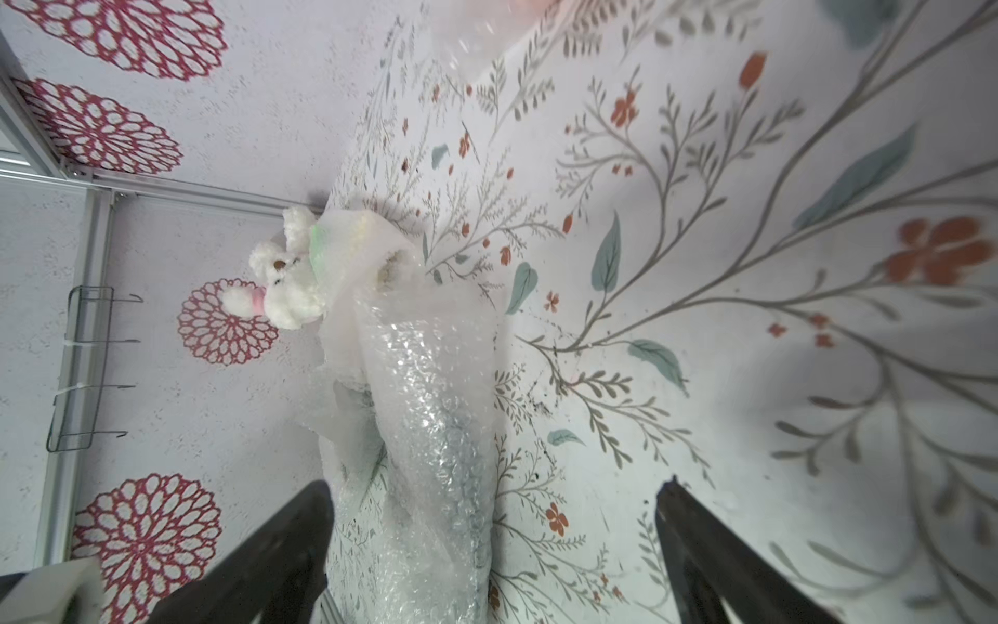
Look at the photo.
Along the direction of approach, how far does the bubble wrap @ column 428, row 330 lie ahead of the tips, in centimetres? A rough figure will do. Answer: 12 cm forward.
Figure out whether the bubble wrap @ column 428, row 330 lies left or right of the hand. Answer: The bubble wrap @ column 428, row 330? left.
